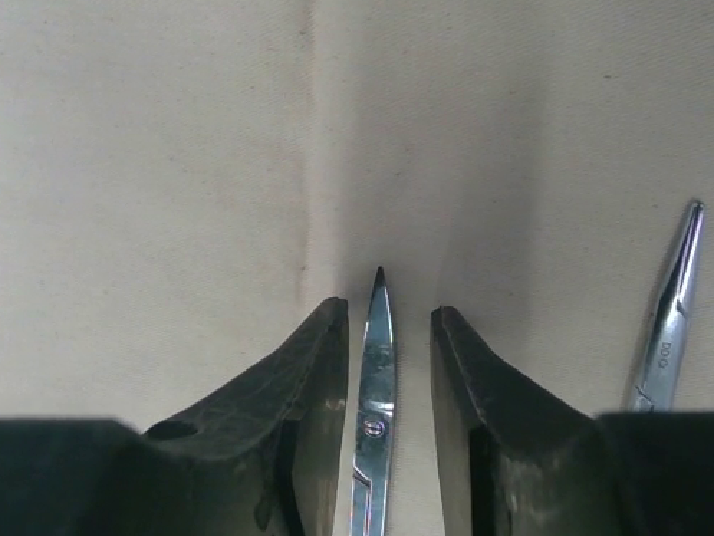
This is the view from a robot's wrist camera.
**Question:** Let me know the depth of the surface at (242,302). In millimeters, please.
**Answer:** I'd estimate 167 mm.

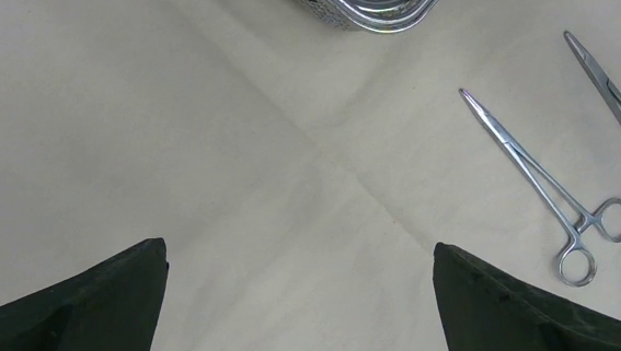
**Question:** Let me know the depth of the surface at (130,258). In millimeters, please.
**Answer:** I'd estimate 121 mm.

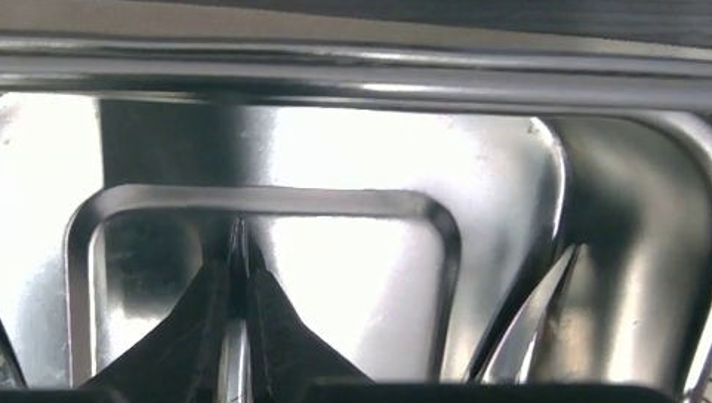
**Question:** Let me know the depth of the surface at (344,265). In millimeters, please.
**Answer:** I'd estimate 157 mm.

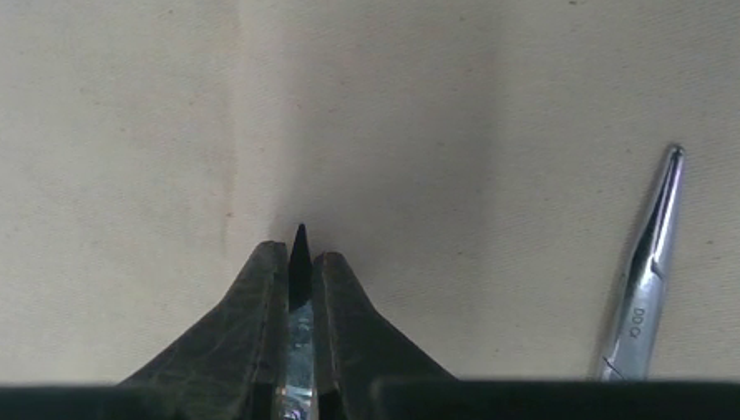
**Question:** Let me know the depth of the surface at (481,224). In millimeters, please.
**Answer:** I'd estimate 144 mm.

